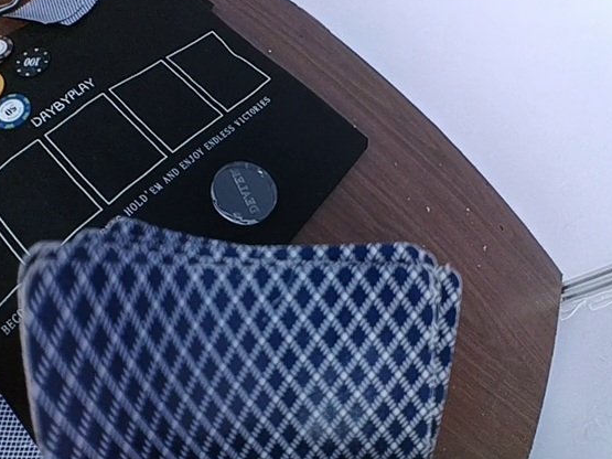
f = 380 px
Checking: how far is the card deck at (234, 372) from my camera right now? I'd estimate 0.050 metres.
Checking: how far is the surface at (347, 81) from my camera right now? I'd estimate 0.478 metres.
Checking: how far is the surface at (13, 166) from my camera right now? I'd estimate 0.244 metres.
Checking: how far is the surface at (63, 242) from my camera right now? I'd estimate 0.246 metres.
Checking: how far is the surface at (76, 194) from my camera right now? I'd estimate 0.264 metres.
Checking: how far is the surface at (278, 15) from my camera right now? I'd estimate 0.474 metres.
